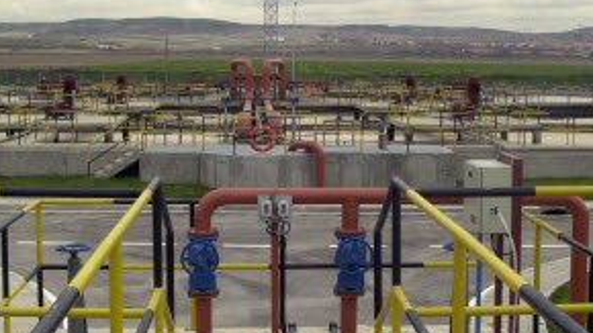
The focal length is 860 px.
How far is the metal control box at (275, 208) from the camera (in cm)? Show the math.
Endpoints: (257, 205), (293, 205)
Actual size ≈ 29.5 cm
Size in pixels = 293 - 257 = 36 px
Depth = focal length * actual size / size in pixels = 860 * 29.5 / 36 = 704.7 cm
